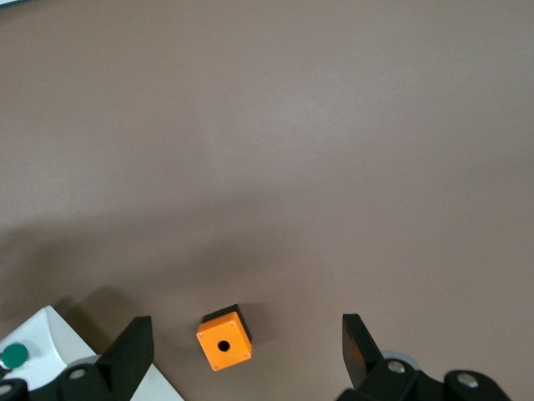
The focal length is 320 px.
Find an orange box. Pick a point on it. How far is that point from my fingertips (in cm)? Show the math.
Where the fingertips would meet: pixel (247, 319), depth ~ 16.4 cm
Orange box: pixel (223, 334), depth ~ 55.5 cm
Forward = object depth - fingertip depth = 55.5 - 16.4 = 39.1 cm
Right of the fingertips ~ -6.8 cm
Down from the fingertips ~ 16.9 cm
Straight-line distance = sqrt(forward**2 + right**2 + down**2) = sqrt(39.1**2 + (-6.8)**2 + 16.9**2) = 43.1 cm
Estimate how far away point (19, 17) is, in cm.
53.0
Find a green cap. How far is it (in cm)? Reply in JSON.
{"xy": [15, 354], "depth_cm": 51.8}
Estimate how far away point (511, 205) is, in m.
0.580
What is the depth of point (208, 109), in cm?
55.4
